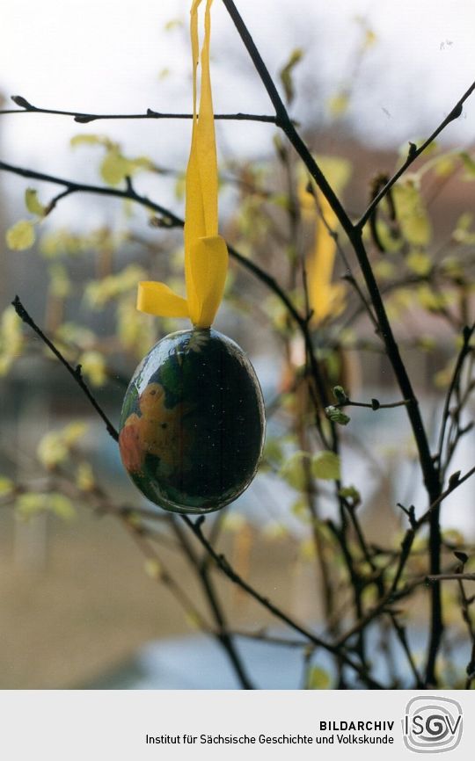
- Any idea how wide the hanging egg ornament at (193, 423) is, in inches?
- ~1.7 inches.
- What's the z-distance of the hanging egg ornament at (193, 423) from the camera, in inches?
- ~14.0 inches.
